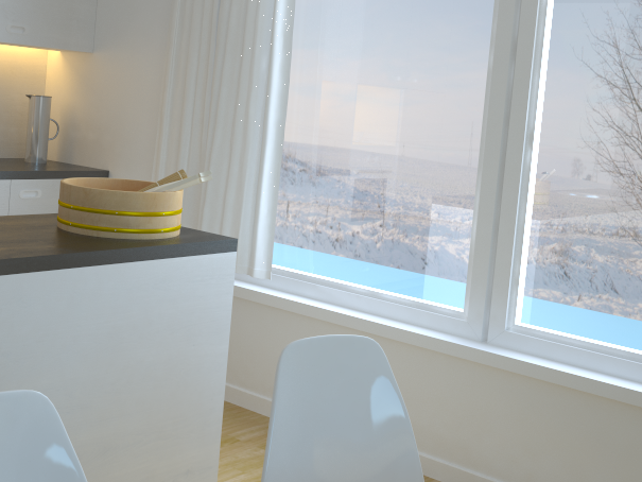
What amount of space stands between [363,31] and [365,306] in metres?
1.15

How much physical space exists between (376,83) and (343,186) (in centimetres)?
46

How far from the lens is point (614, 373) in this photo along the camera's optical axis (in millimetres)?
3362

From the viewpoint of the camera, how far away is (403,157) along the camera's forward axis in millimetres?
3832

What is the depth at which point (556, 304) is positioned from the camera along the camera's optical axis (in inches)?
138

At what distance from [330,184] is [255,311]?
674 millimetres

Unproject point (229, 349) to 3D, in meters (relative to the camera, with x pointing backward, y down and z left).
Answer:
(-4.33, 0.49, 0.42)

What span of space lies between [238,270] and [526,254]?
1250mm

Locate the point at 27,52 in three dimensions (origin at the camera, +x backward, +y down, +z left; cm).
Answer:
(-491, -101, 159)

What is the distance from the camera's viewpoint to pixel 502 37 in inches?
138

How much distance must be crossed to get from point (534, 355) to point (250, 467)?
3.70ft

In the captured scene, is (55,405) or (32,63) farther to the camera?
(32,63)

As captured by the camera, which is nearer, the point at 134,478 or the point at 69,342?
the point at 69,342

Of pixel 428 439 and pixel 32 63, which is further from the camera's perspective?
pixel 32 63

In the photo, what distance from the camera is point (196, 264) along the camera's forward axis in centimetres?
277

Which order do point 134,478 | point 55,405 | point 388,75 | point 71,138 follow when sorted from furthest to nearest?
point 71,138
point 388,75
point 134,478
point 55,405

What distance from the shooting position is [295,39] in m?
4.12

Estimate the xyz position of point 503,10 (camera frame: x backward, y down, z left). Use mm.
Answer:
(-3496, -859, -679)

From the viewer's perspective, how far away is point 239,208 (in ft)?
13.4

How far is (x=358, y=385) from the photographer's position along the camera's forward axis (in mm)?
2056

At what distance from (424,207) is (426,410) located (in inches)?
30.8

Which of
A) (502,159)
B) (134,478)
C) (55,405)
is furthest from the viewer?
(502,159)

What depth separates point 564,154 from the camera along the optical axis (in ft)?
11.3
